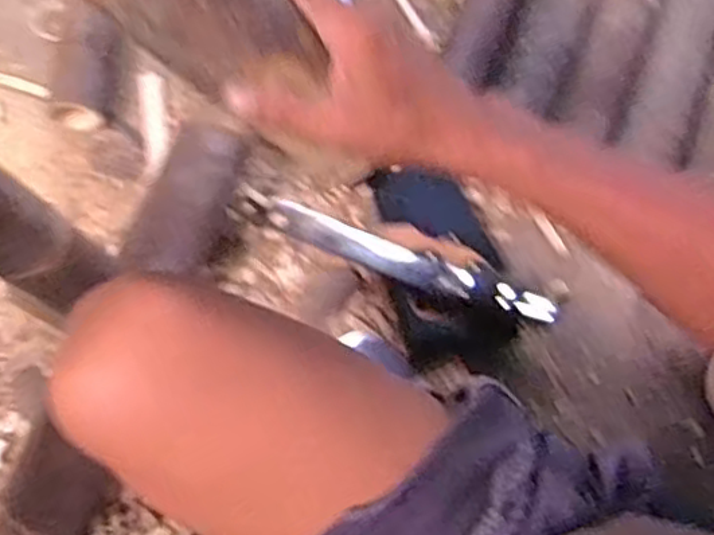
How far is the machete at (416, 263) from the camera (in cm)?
83.5
